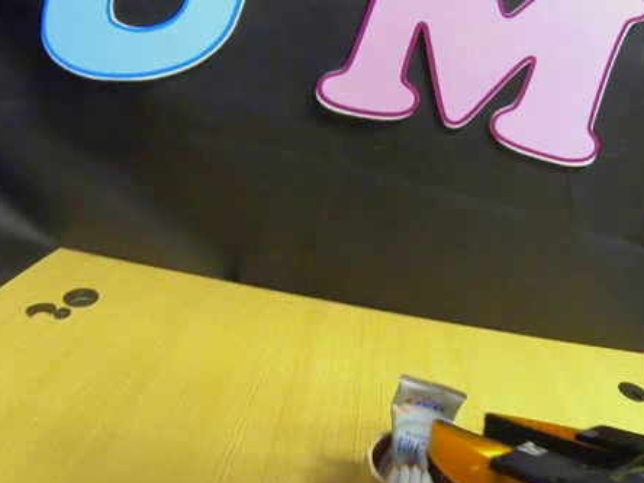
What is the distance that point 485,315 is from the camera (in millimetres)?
660

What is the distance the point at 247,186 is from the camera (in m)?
0.61

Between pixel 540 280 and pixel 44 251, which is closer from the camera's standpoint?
pixel 540 280

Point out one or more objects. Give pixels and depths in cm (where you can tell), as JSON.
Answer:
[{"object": "toothpaste tube", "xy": [424, 406]}, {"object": "wooden desktop", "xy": [90, 450], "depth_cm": 36.0}]

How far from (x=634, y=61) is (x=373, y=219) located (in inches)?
16.66

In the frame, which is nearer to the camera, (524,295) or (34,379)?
(34,379)

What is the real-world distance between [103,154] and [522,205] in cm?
57.6

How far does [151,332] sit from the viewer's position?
1.838ft

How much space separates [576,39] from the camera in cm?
45.3

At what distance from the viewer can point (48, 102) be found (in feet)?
1.77

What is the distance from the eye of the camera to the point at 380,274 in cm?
65.1

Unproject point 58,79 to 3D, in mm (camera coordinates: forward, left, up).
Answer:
(522, 364, 257)

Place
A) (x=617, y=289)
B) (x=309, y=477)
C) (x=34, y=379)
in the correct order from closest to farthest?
(x=309, y=477)
(x=34, y=379)
(x=617, y=289)

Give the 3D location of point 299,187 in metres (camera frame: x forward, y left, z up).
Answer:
(0.598, 0.030, 0.079)

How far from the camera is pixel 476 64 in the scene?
1.600ft

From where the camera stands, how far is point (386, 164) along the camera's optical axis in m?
0.57

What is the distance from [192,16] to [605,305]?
2.420 ft

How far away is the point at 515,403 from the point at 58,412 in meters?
0.53
